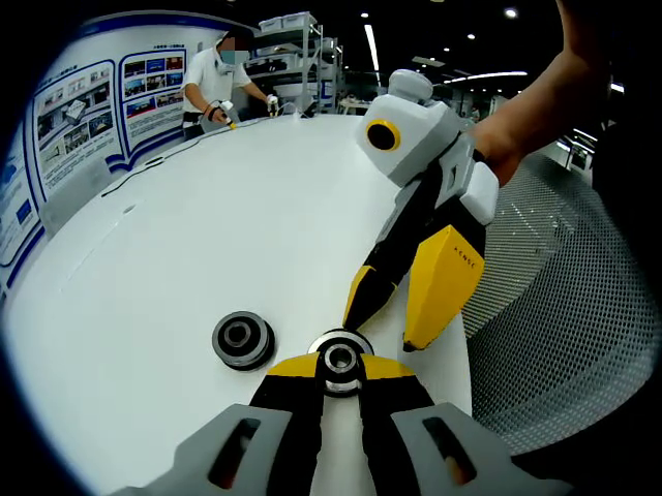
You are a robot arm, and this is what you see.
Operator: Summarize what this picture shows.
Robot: A wrist-camera view of a gripper at a round metal part on a white tabletop, with a second hand-held gripper reaching in and someone working in the background.
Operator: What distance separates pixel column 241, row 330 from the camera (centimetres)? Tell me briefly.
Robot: Depth: 13.4 centimeters.
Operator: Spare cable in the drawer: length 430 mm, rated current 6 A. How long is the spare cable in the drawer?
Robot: 430 mm
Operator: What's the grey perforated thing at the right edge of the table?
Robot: It looks like a mesh chair back.
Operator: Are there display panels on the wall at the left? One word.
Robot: Yes
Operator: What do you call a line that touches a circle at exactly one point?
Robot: It's called a tangent.
